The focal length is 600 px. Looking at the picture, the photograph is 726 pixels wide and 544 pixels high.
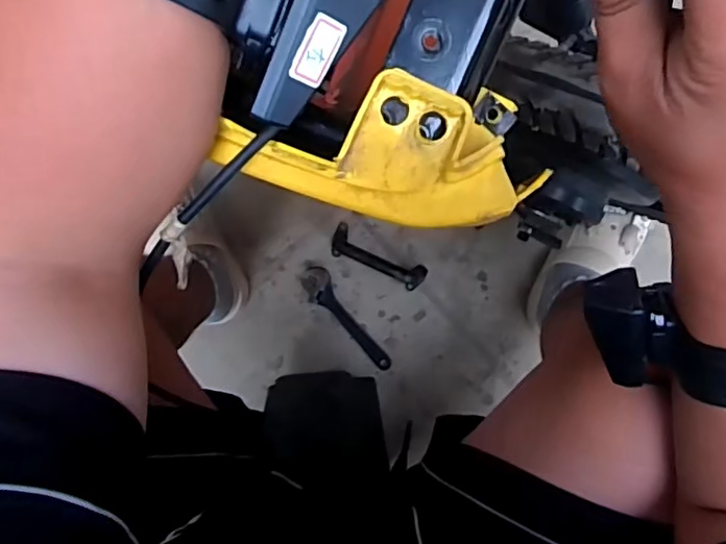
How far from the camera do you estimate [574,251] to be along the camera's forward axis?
829 millimetres

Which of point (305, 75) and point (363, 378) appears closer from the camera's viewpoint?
point (305, 75)

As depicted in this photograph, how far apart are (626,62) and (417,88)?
7.2 cm

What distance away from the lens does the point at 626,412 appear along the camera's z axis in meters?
0.39

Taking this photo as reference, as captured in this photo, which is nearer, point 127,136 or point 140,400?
point 127,136

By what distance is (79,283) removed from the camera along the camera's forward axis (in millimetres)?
218

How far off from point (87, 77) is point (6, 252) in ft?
0.21

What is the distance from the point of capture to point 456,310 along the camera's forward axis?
914mm

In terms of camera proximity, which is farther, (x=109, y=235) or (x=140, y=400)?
(x=140, y=400)

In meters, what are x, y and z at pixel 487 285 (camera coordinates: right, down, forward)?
(0.189, 0.020, 0.903)

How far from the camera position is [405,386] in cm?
92.5

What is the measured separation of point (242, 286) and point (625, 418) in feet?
2.06

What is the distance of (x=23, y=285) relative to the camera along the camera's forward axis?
7.91 inches

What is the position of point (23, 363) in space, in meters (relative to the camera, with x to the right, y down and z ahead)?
(-0.115, 0.031, 0.203)

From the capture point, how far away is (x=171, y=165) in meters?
0.22

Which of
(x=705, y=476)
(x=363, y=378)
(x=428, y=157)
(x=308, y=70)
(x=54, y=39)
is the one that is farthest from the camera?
(x=363, y=378)

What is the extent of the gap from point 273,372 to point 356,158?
0.74 m

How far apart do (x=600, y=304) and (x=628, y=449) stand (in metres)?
0.13

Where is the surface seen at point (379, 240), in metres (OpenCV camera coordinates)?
(0.024, -0.048, 0.900)

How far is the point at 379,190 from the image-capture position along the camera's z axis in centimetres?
24.4

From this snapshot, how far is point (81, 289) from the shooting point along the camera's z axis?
0.22 meters

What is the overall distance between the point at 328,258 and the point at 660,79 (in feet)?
2.37

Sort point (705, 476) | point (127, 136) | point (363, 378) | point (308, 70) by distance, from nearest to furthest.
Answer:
point (127, 136) → point (308, 70) → point (705, 476) → point (363, 378)
